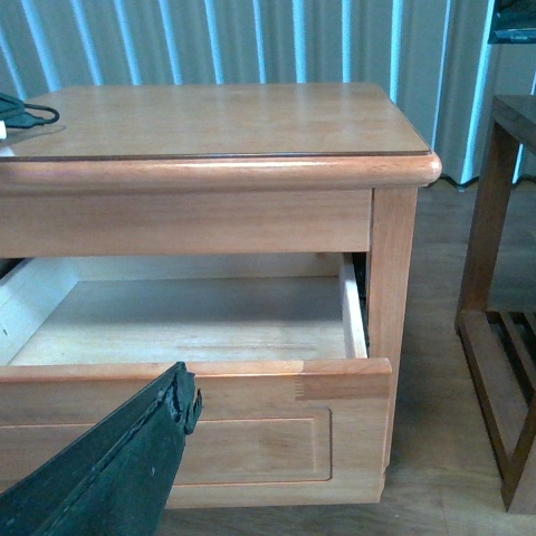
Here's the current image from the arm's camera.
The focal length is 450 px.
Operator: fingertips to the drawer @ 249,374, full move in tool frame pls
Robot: left by 5.8cm, down by 12.6cm and forward by 13.5cm
